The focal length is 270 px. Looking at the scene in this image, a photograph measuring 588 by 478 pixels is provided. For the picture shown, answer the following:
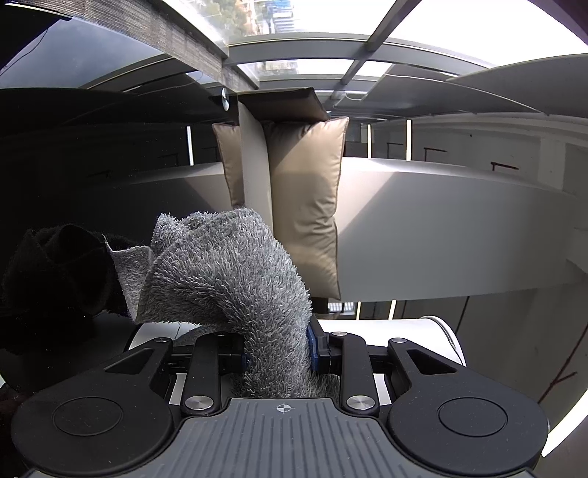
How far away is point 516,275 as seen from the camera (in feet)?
6.397

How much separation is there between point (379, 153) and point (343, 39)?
5.718 m

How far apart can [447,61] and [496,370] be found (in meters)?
4.192

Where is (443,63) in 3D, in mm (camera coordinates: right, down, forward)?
(1479, -1809, 1724)

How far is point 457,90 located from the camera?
2.097 meters

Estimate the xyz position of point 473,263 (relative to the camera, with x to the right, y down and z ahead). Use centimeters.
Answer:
(159.9, 4.0, 191.6)

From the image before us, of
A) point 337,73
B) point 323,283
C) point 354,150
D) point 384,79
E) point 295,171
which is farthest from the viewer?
point 354,150

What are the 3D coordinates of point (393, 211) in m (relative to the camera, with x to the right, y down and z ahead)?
(0.757, -0.331, 1.780)

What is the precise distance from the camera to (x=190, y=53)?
1.233m

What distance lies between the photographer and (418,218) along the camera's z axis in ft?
5.884

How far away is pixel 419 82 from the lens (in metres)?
2.101

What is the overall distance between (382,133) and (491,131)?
3.662 metres

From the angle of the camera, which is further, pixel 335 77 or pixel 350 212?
pixel 335 77

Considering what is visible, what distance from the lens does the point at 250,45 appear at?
5.701ft

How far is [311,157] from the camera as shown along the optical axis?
1289 mm

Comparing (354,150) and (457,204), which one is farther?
(354,150)

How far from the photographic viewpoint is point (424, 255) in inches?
74.86

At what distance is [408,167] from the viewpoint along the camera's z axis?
5.949 ft

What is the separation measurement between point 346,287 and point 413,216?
0.734 metres

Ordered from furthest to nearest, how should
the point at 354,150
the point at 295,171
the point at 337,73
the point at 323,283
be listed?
the point at 354,150, the point at 337,73, the point at 323,283, the point at 295,171

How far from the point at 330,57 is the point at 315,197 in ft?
4.695

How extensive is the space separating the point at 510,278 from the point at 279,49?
2931 mm

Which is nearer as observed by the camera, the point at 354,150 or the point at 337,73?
the point at 337,73
